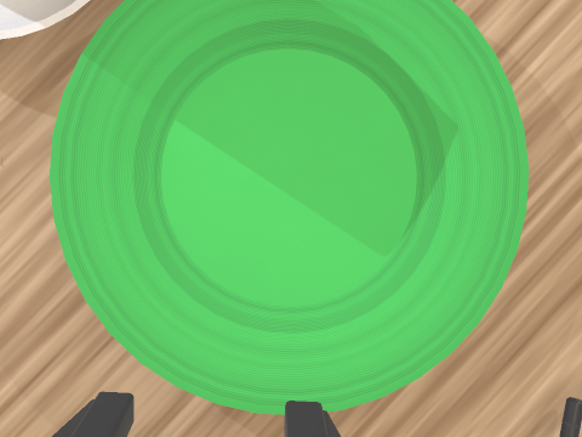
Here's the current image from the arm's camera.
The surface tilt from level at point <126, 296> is 18 degrees.
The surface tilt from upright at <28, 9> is 53 degrees.
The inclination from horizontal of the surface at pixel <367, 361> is 18 degrees.
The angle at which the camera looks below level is 84 degrees.
